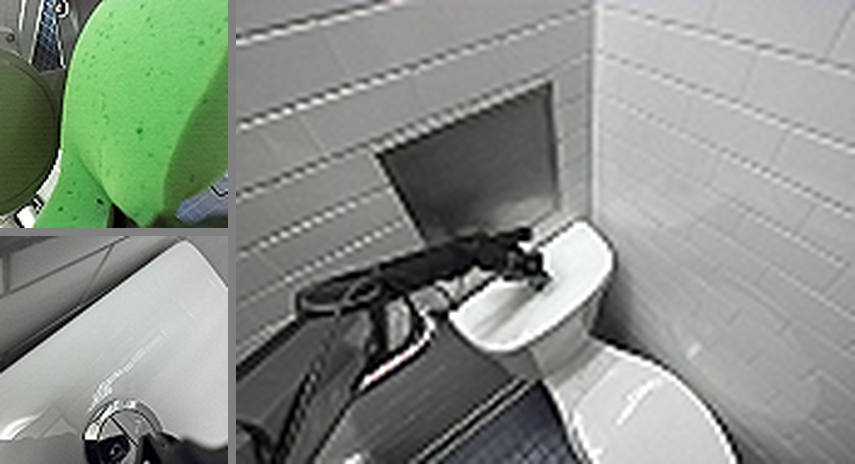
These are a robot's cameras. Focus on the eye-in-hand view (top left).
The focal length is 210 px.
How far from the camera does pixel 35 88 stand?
0.17 meters

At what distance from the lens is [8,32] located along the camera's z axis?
42.47 inches

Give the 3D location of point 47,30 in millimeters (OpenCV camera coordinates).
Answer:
(-367, -460, 1138)

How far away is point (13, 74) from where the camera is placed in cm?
15.0

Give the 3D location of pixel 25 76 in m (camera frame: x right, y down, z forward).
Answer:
(-0.068, -0.029, 0.158)

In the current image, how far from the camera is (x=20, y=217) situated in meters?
1.06

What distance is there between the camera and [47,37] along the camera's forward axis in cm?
115.7

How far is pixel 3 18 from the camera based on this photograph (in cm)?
107.3

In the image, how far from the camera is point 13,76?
0.494 feet

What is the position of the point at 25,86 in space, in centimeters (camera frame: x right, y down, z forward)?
(-6.9, -2.2, 16.1)

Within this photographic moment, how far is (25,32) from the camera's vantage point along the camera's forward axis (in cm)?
125.1

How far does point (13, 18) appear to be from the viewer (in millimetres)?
1161
